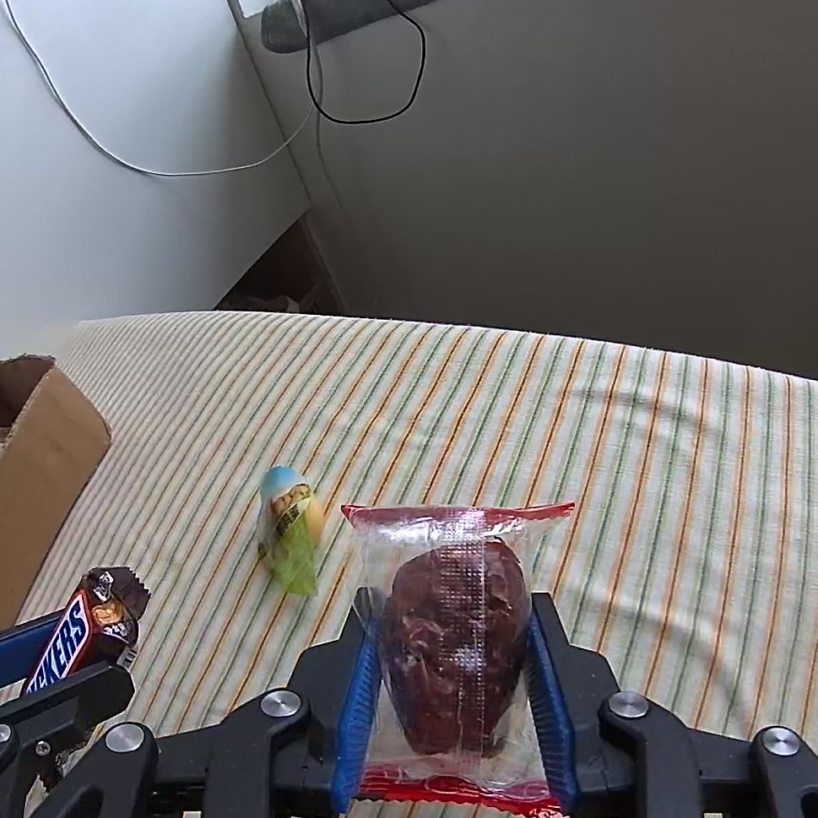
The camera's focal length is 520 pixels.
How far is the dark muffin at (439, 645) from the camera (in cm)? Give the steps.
Actual size ≈ 2.9 cm
Endpoints: (380, 644), (524, 648)
Size in the image = √((524 − 380)² + (648 − 644)²) = 144 px
Depth = focal length × actual size ÷ size in the image = 520 × 2.9 ÷ 144 = 10.5 cm
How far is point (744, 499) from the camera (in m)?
0.17
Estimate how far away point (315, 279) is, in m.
0.77
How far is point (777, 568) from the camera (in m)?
0.15
